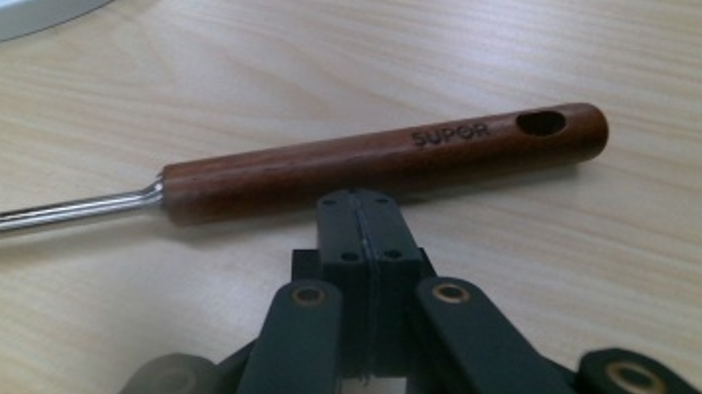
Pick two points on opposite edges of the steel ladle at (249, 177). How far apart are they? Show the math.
Real size ≈ 1.6 cm
Edges: (246, 153), (255, 214)
Size in the image = √((255 − 246)² + (214 − 153)²) = 62 px
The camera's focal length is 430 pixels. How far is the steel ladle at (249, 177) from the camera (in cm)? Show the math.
Depth = focal length × real size ÷ size in the image = 430 × 1.6 ÷ 62 = 11.1 cm
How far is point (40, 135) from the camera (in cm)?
13.7
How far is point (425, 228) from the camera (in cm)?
12.2
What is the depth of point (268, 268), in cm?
11.6
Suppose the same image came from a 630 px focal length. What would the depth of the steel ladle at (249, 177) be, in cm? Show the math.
Depth = focal length × real size ÷ size in the image = 630 × 1.6 ÷ 62 = 16.3 cm
